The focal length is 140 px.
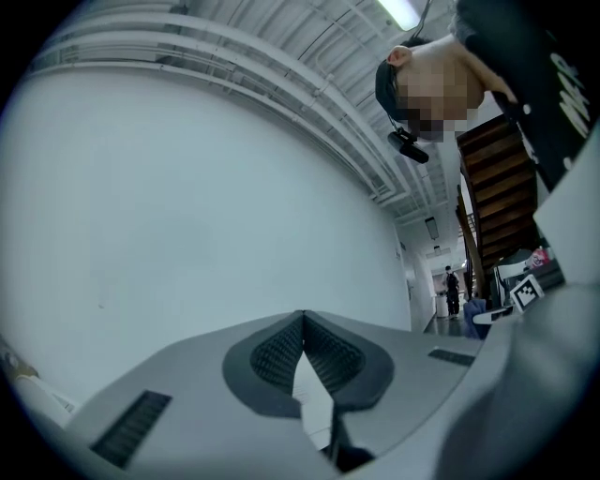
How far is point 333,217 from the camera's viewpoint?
102.3 centimetres

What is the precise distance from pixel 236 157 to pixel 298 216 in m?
0.474

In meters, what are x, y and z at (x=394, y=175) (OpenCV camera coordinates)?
(1.168, -0.822, 1.492)

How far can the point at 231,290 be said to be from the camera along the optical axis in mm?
466

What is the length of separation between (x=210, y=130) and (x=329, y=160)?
1121 mm

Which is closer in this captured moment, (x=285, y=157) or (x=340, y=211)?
(x=285, y=157)

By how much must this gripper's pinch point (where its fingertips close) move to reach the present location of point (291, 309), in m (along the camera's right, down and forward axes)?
(-0.049, 0.246, 0.474)

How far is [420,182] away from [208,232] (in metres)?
2.345

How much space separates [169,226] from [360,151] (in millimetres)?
1561

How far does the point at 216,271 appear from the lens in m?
0.457

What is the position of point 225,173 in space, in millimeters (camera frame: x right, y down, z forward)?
(-356, -322, 591)

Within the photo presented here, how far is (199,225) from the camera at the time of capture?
1.524 feet

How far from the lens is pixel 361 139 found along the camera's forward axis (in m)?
1.092

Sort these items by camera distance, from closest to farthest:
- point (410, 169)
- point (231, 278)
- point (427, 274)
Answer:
point (231, 278) < point (410, 169) < point (427, 274)

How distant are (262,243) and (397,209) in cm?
268.1

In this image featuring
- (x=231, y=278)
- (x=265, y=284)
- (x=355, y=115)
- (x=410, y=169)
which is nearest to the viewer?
(x=231, y=278)

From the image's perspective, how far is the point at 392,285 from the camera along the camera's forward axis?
1.407 m

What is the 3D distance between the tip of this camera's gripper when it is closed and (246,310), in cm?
46.1

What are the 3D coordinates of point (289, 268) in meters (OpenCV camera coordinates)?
(-0.053, 0.126, 0.650)

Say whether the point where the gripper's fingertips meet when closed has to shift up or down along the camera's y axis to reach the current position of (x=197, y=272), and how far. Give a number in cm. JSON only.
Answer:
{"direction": "down", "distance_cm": 5.2}

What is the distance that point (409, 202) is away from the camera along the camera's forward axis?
2099mm

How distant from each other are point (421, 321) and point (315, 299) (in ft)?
9.687

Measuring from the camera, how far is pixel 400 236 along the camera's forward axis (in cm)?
229.8

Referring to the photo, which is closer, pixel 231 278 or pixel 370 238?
pixel 231 278

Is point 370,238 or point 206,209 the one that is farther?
point 370,238

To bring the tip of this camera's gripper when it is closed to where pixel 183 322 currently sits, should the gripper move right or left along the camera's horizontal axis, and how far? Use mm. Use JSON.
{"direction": "left", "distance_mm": 379}

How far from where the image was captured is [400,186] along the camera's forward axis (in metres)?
1.619
